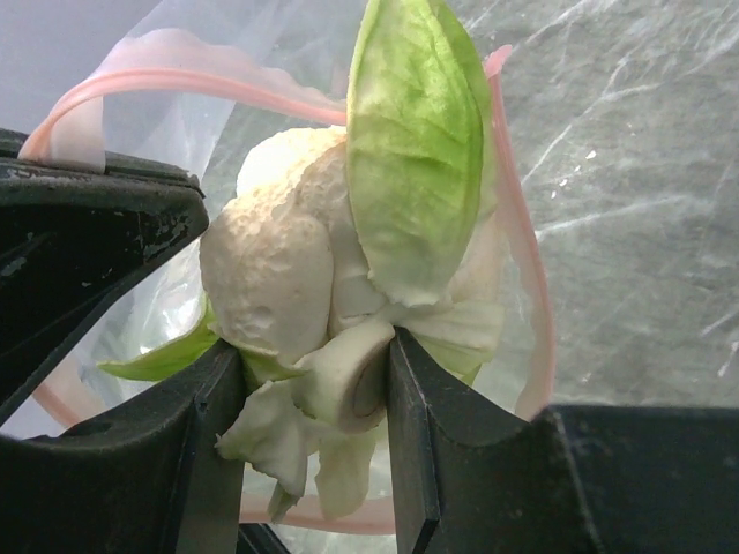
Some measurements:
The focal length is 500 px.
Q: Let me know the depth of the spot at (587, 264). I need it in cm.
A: around 28.0 cm
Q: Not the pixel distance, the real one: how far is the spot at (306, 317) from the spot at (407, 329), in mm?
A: around 28 mm
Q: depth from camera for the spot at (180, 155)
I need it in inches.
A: around 21.3 in
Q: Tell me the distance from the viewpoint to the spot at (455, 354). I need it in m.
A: around 0.138 m
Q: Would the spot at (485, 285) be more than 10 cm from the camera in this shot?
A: yes
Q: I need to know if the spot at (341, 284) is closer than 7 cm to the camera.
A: no
